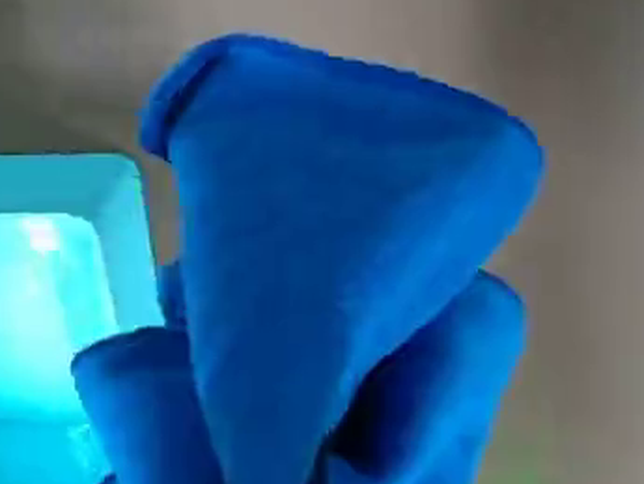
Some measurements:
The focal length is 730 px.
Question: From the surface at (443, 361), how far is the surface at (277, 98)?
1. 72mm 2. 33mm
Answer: 1

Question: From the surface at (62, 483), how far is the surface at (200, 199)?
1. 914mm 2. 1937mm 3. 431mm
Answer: 3

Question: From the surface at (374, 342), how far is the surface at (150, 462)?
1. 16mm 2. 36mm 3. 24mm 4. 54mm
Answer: 4

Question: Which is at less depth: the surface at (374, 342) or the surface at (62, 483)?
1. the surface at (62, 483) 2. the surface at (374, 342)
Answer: 2

